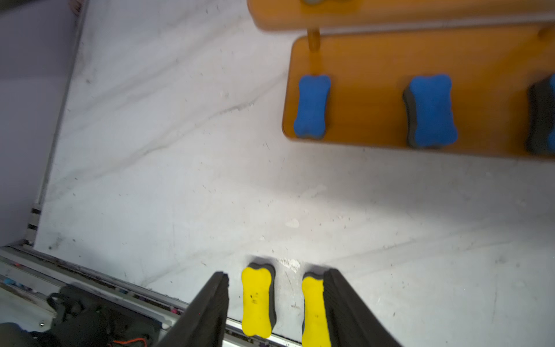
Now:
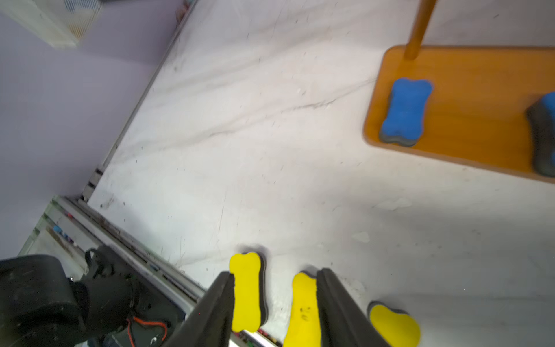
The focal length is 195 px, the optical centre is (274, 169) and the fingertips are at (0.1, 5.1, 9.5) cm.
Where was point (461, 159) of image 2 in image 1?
[359, 143]
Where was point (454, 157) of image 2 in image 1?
[354, 143]
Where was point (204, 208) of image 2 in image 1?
[155, 227]
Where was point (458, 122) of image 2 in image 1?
[355, 109]
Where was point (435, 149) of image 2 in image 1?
[339, 138]
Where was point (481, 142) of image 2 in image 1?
[372, 125]
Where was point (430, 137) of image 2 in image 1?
[334, 127]
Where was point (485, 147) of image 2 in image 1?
[375, 130]
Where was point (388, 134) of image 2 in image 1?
[298, 132]
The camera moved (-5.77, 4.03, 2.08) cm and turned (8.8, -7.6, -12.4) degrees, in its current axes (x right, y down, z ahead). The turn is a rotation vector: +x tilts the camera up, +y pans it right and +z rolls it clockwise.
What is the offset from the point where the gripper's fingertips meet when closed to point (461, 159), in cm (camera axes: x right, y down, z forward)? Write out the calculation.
Same point in image 1: (359, 143)
Lens distortion: small
With the camera's turn undone = (359, 143) rotated by (-8.8, 7.6, 12.4) degrees = (392, 195)
Disparity in x = 392 − 461 = -69 px
Pixels from centre = 392 − 274 = 118 px
Depth = (focal length × move right − pixels from centre × move ahead) ÷ disparity = (195 × (-5.77) − 118 × 2.08) ÷ (-69) = (-1125.15 − 245.44) ÷ (-69) = -1370.59 ÷ (-69) = 19.9 cm
Right of the camera = (x − centre x) × depth ÷ focal length = (461 − 274) × 19.9 ÷ 195 = 19.1 cm
Down from the camera = (y − centre y) × depth ÷ focal length = (159 − 169) × 19.9 ÷ 195 = -1.0 cm
From the fingertips = (right, down, depth) − fingertips = (19.1, -1.0, 19.9) − (0.1, 5.1, 9.5) = (19.0, -6.1, 10.4) cm
Would the fingertips close on that exact spot? no
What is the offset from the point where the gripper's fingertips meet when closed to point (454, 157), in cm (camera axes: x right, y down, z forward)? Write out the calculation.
Same point in image 1: (354, 143)
Lens distortion: small
With the camera's turn undone = (354, 143) rotated by (-8.8, 7.6, 12.4) degrees = (387, 194)
Disparity in x = 387 − 454 = -67 px
Pixels from centre = 387 − 274 = 113 px
Depth = (focal length × move right − pixels from centre × move ahead) ÷ disparity = (195 × (-5.77) − 113 × 2.08) ÷ (-67) = (-1125.15 − 235.04) ÷ (-67) = -1360.19 ÷ (-67) = 20.3 cm
Right of the camera = (x − centre x) × depth ÷ focal length = (454 − 274) × 20.3 ÷ 195 = 18.7 cm
Down from the camera = (y − centre y) × depth ÷ focal length = (157 − 169) × 20.3 ÷ 195 = -1.2 cm
From the fingertips = (right, down, depth) − fingertips = (18.7, -1.2, 20.3) − (0.1, 5.1, 9.5) = (18.6, -6.3, 10.8) cm
Would the fingertips close on that exact spot? no
